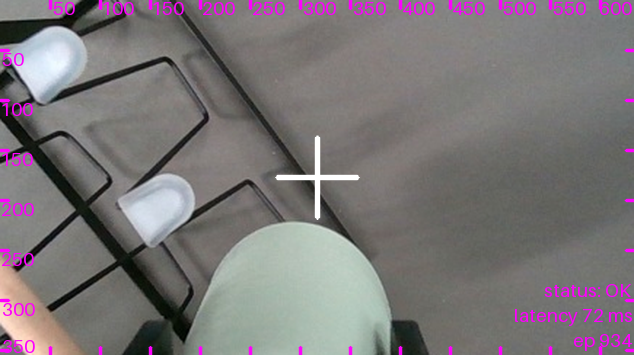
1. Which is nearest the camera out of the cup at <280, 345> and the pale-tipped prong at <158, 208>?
The nearer one is the cup.
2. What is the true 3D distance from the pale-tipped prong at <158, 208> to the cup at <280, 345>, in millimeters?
About 88 mm, straight-line.
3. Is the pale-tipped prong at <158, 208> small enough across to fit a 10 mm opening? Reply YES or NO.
NO
